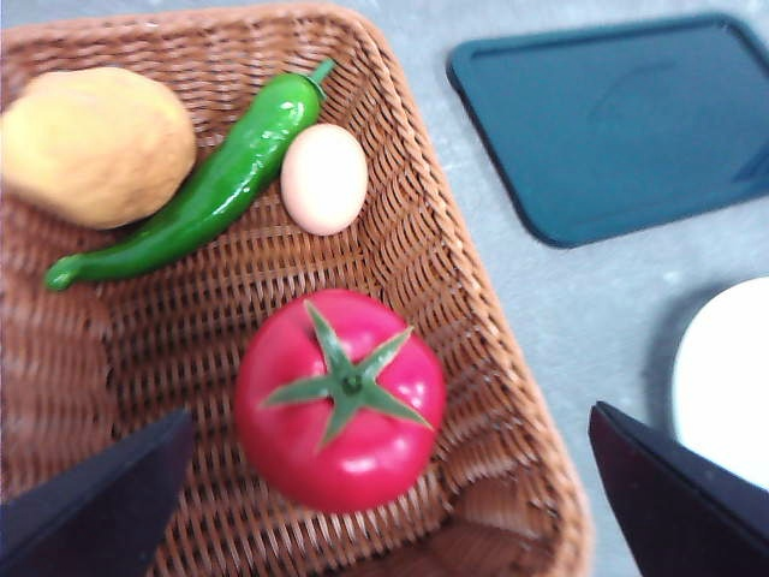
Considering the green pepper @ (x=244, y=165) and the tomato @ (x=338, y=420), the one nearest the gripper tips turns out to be the tomato.
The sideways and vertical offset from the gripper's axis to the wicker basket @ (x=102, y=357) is 130 millimeters to the left and 43 millimeters down.
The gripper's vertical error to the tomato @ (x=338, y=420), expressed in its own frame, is 36 millimeters down.
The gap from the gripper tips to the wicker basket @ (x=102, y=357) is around 177 millimeters.
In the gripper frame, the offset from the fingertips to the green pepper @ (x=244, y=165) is 77 millimeters to the left, 33 millimeters up and 177 millimeters forward.
